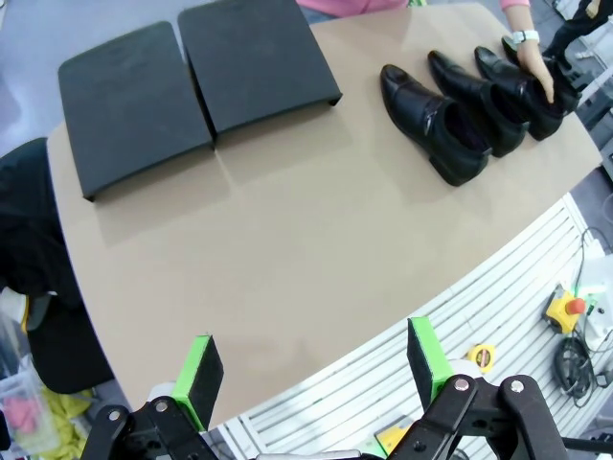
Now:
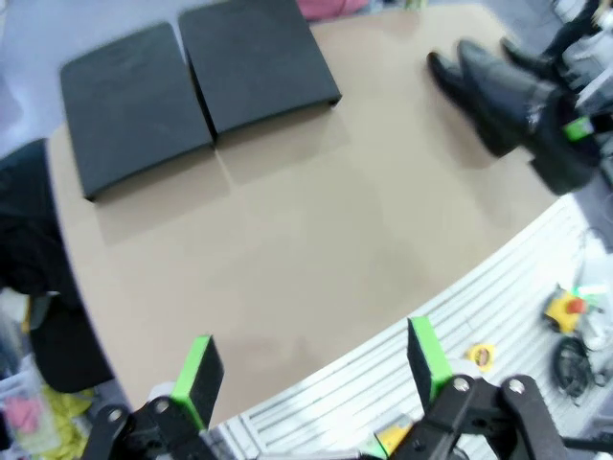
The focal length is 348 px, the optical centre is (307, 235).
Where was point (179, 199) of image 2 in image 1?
[179, 199]
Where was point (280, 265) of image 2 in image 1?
[280, 266]
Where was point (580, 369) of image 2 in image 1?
[583, 370]
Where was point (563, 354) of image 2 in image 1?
[565, 354]
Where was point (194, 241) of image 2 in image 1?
[194, 241]
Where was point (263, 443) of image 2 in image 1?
[263, 444]
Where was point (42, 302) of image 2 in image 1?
[42, 302]
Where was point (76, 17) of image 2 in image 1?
[75, 17]
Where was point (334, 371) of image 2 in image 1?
[334, 372]
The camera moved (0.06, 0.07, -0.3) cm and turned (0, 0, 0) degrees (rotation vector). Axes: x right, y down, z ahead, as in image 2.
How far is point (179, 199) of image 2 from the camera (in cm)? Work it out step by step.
Same point in image 1: (179, 199)
Lens distortion: too large to triangulate
Estimated depth ≈ 51.7 cm
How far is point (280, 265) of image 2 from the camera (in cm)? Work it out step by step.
Same point in image 1: (280, 266)
Lens distortion: small
Without the rotation = (280, 266) rotated by (0, 0, 0) degrees = (280, 266)
Disparity in y = 266 − 265 = 1 px, too small to triangulate
Estimated depth ≈ 51.0 cm
